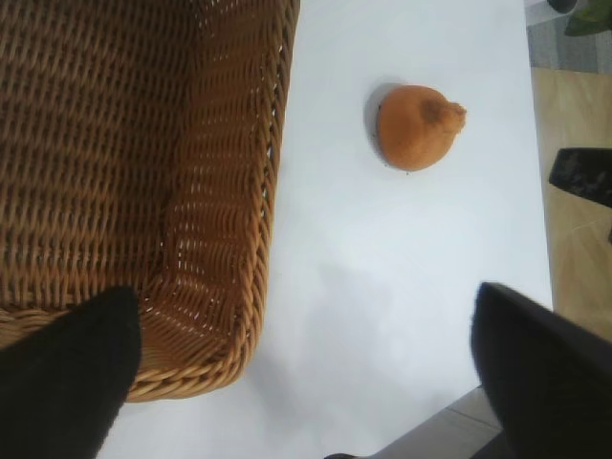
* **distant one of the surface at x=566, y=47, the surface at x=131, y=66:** The surface at x=566, y=47
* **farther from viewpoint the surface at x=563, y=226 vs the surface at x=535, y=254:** The surface at x=563, y=226
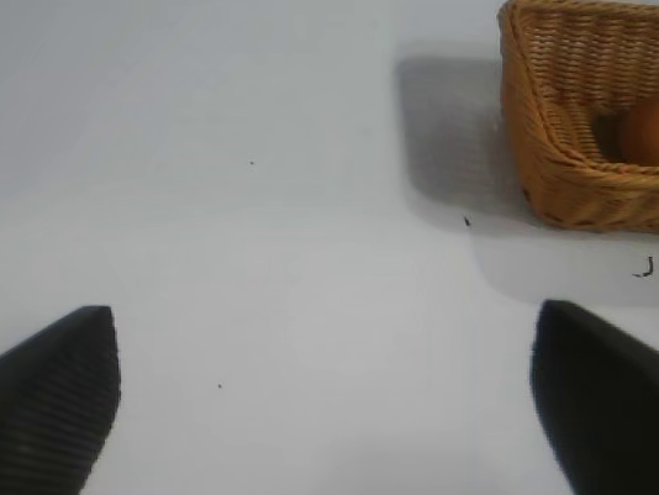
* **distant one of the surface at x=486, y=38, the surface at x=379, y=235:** The surface at x=486, y=38
